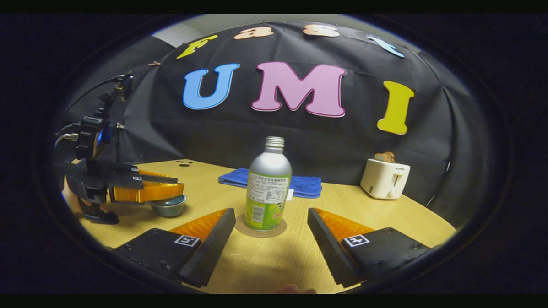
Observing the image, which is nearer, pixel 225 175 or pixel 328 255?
pixel 328 255

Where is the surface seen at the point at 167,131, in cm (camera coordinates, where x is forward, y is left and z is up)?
(56.9, 57.6, 15.7)

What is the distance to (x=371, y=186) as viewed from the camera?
1.331ft

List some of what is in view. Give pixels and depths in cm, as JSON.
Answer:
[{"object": "white toaster", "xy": [384, 178], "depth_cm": 35.9}, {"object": "small teacup", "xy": [170, 208], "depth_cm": 16.2}, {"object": "round coaster", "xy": [252, 232], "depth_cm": 19.3}]

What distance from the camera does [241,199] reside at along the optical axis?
316mm

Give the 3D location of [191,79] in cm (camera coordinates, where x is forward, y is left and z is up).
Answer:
(46.4, 39.0, 42.5)

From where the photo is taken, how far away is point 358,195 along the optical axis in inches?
16.29

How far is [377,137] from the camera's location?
470 mm

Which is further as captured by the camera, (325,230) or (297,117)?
(297,117)

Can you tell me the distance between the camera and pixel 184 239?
0.194ft

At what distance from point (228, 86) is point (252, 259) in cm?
63.2

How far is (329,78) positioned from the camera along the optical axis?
42.7 cm

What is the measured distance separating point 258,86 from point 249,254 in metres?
0.581

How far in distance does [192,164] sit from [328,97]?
0.690m

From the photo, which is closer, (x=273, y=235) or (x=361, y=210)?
(x=273, y=235)

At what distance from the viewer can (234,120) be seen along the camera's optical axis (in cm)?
54.9

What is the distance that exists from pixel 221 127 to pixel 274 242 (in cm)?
54.1

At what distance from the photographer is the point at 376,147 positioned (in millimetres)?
481
